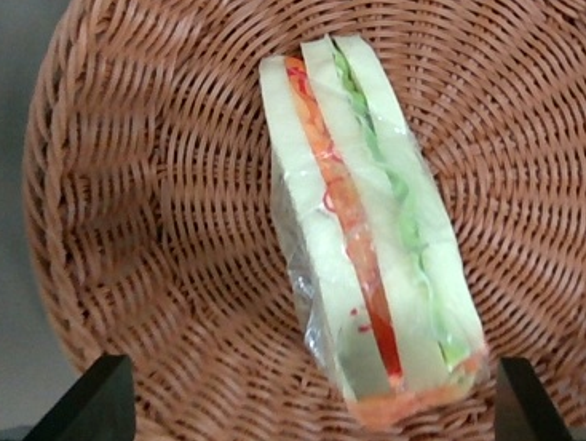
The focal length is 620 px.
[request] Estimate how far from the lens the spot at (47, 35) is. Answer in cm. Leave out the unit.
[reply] 29.4
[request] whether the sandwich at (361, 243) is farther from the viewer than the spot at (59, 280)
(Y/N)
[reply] N
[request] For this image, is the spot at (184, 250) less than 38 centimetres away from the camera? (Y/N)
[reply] Y
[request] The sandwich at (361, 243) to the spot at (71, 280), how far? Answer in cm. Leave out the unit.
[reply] 12.8
